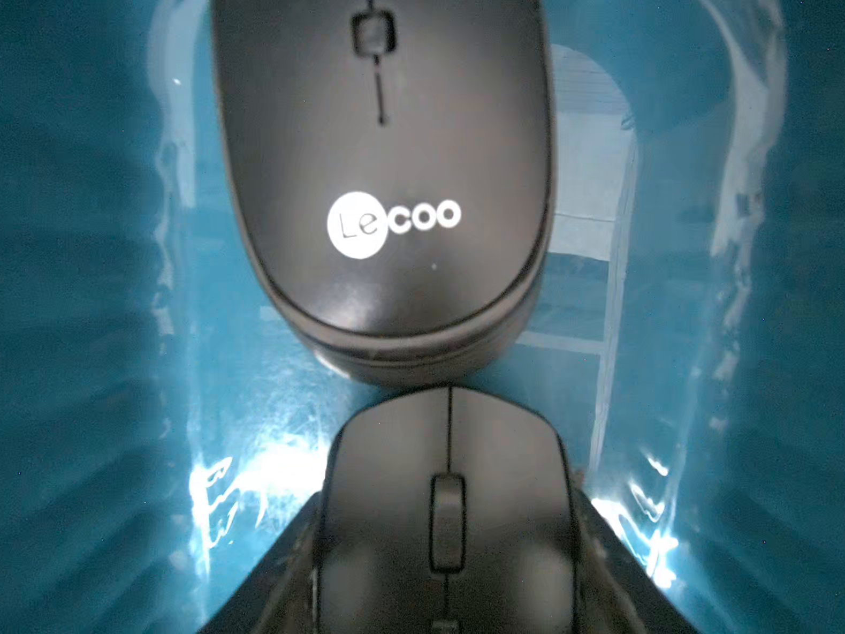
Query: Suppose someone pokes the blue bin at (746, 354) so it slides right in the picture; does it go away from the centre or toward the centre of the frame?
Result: Away from the centre.
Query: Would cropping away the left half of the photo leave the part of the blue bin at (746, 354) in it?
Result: Yes.
